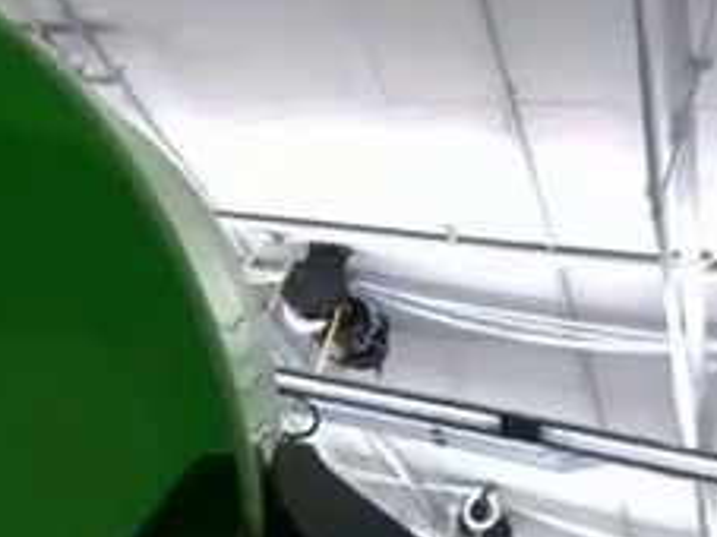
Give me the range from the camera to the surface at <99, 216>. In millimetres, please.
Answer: 132 mm.
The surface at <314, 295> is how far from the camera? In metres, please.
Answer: 3.670 m.
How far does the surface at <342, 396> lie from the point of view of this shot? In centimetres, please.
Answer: 365.6 cm.
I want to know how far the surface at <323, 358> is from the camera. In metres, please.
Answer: 3.677 m.
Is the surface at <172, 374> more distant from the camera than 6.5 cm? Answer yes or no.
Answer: Yes.
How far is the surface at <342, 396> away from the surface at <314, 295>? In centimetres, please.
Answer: 37.0 cm.
